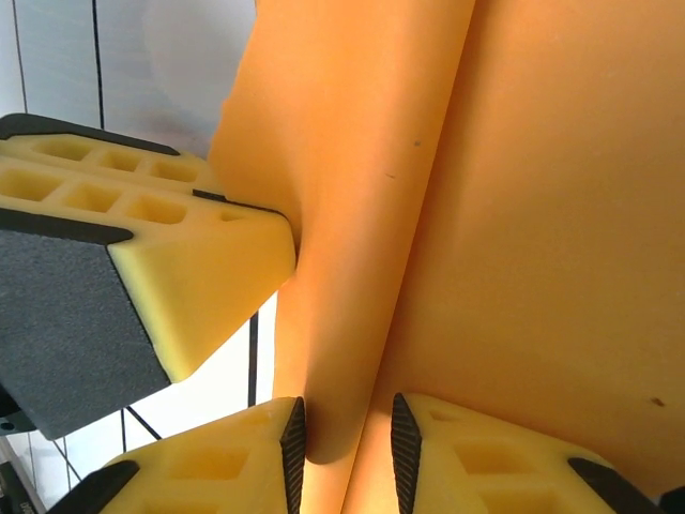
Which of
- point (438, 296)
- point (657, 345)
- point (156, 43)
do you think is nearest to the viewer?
point (657, 345)

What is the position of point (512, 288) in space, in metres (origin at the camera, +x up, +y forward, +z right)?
(-0.005, 0.074, 0.030)

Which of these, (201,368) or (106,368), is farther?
(201,368)

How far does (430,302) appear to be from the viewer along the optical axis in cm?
8.4

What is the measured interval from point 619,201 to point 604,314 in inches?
0.69

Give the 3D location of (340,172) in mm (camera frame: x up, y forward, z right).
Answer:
(17, 80, 0)

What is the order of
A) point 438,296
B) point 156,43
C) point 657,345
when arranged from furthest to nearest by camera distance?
point 156,43, point 438,296, point 657,345

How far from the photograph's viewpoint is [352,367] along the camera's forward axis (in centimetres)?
8.9

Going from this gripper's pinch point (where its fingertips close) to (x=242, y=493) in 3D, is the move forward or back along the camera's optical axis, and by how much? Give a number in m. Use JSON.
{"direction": "back", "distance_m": 0.036}

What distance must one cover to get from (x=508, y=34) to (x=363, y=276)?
0.156 feet

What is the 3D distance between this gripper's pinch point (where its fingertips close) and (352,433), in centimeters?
0.5

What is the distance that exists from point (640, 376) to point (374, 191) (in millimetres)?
51

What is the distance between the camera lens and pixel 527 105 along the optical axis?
0.220 ft

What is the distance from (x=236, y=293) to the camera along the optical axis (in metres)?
0.092

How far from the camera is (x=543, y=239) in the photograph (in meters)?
0.070

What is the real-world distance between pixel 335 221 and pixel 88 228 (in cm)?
4.4

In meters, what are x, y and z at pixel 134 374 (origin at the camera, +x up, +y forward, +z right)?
(-0.023, 0.086, -0.043)

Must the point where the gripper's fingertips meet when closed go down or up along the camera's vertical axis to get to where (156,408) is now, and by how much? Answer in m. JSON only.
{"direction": "down", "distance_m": 0.029}

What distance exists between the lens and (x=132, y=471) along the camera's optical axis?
0.062 meters

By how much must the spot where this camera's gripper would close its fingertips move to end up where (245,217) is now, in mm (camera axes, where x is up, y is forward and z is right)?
(44, 1, -24)

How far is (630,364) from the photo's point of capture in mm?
64

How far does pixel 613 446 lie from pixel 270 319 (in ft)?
0.276

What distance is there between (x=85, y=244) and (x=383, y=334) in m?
0.058

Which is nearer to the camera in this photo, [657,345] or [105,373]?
[657,345]

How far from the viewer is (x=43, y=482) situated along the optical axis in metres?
0.365

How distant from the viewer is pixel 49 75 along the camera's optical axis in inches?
7.92
